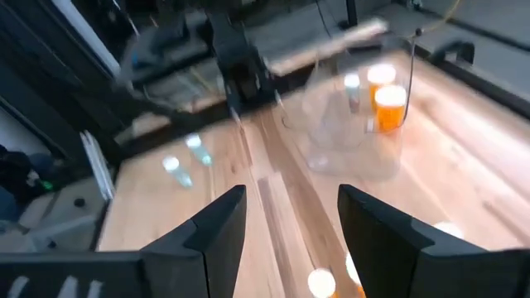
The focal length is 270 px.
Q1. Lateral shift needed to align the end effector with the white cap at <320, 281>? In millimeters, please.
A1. It's 39 mm right.

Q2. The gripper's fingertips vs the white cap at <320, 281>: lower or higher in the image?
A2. The gripper's fingertips are higher in the image.

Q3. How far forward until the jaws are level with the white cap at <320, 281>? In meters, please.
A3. That'd be 0.107 m.

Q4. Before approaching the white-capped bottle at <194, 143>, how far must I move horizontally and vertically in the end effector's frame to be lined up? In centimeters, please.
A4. It's 15.9 cm left and 11.6 cm down in the gripper's frame.

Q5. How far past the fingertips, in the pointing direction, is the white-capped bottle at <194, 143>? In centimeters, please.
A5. Still 38.9 cm.

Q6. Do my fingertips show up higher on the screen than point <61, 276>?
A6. Yes.

